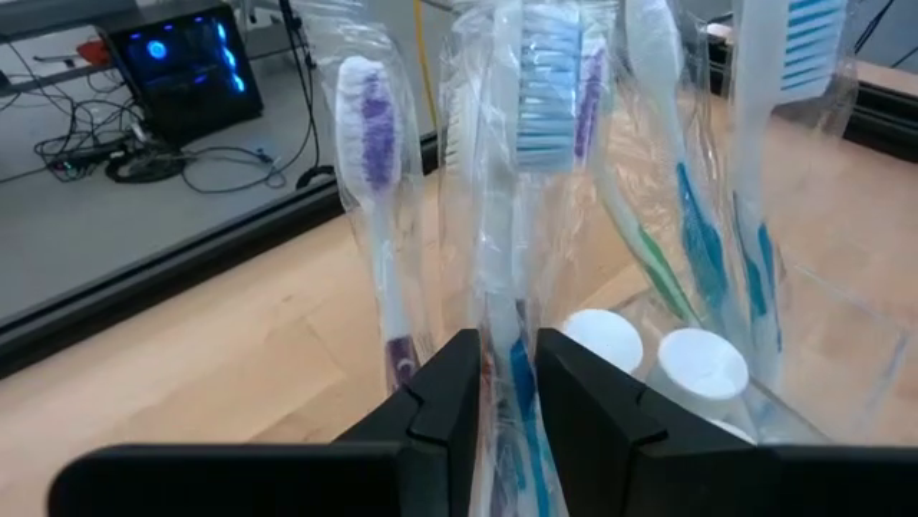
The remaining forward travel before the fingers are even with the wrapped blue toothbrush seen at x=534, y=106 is 15 millimeters.
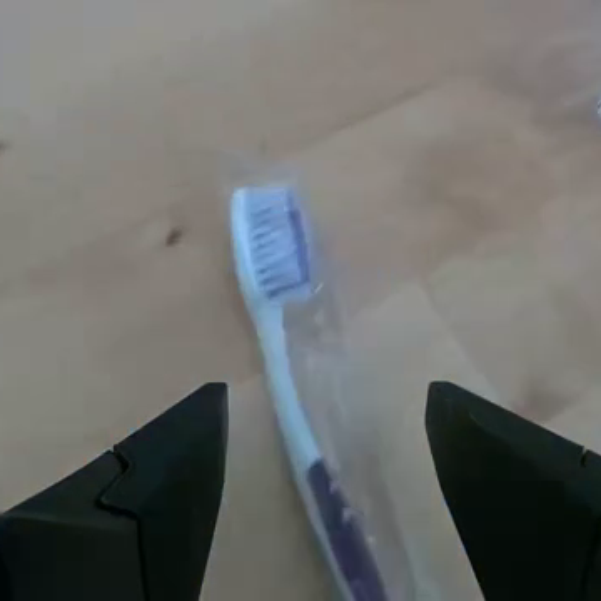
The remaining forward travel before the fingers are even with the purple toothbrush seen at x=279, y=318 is 21 millimeters.
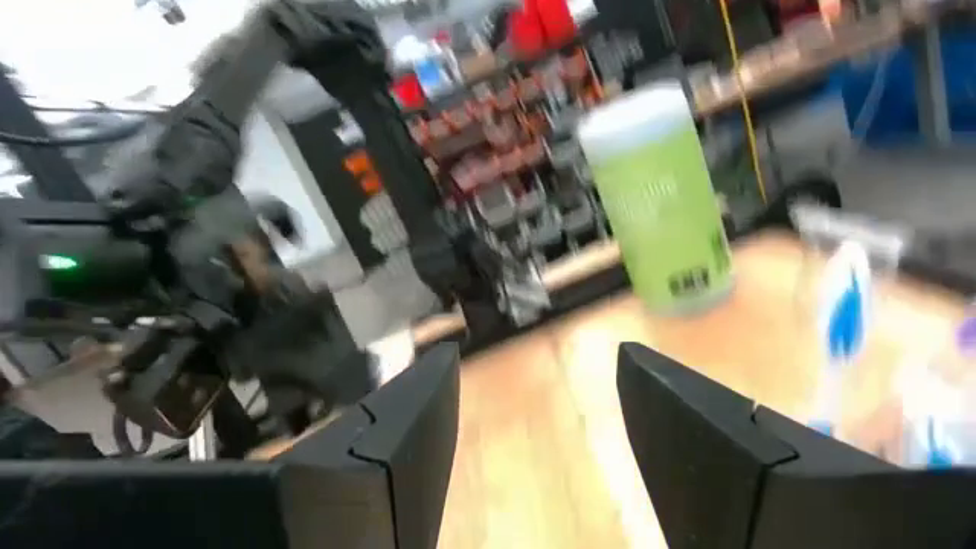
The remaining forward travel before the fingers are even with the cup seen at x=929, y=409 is 158 millimeters.
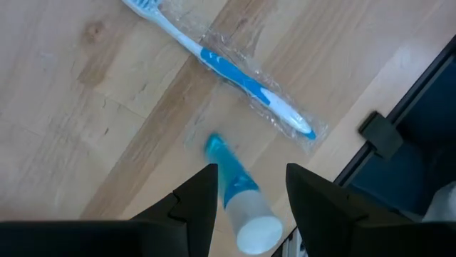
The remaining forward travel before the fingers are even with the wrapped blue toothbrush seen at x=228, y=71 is 61 millimeters.
